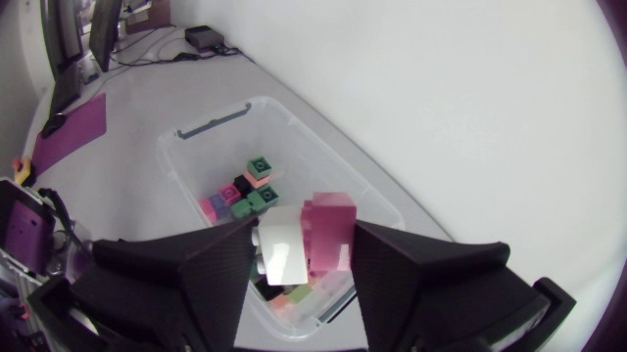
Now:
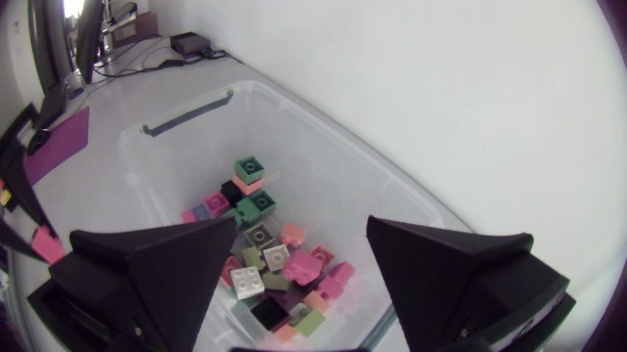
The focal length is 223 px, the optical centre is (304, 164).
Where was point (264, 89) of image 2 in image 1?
[276, 105]
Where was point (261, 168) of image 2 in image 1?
[269, 167]
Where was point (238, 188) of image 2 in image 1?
[249, 182]
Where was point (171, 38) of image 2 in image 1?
[186, 30]
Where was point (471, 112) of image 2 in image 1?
[455, 132]
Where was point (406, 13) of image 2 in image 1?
[406, 37]
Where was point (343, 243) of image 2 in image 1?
hidden
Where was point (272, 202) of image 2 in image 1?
[276, 196]
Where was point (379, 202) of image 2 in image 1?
[358, 204]
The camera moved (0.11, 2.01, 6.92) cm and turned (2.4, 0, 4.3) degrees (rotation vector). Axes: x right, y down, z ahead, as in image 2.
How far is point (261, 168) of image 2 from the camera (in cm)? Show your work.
Match in image 1: (269, 167)
Lens distortion: small
With the camera's turn undone = (269, 167) rotated by (-2.4, 0, -4.3) degrees = (270, 179)
Disparity in y = 179 - 168 = 11 px
Pixels from centre = 179 - 164 = 15 px
Depth = (focal length · move down - pixels from centre · move ahead) / disparity = (223 · 2.01 - 15 · 6.92) / 11 = (448.23 - 103.8) / 11 = 344.43 / 11 = 31.3 cm
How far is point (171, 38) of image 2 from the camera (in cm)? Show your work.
Match in image 1: (186, 30)
Lens distortion: too large to triangulate
Depth by eye ≈ 76.2 cm
